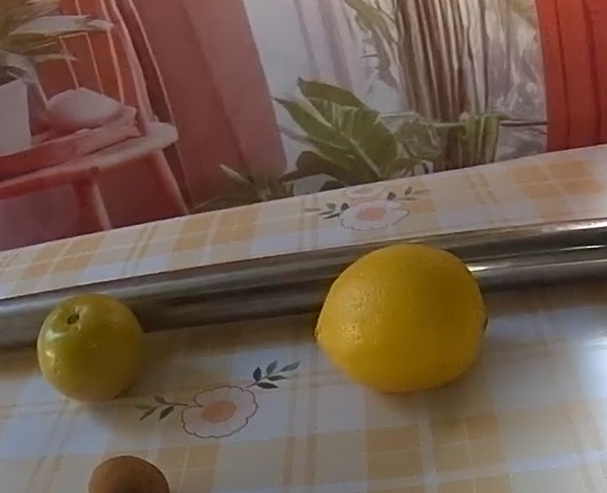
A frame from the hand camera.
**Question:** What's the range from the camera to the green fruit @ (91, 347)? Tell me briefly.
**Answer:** The z-distance from the camera to the green fruit @ (91, 347) is 26.4 cm.

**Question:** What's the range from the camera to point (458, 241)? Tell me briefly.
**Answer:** The z-distance from the camera to point (458, 241) is 29.2 cm.

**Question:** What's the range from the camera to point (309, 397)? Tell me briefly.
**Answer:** The z-distance from the camera to point (309, 397) is 26.2 cm.

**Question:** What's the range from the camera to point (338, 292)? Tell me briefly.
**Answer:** The z-distance from the camera to point (338, 292) is 24.8 cm.

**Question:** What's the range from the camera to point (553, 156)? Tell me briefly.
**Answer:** The z-distance from the camera to point (553, 156) is 42.1 cm.

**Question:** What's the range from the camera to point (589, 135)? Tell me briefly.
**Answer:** The z-distance from the camera to point (589, 135) is 65.5 cm.

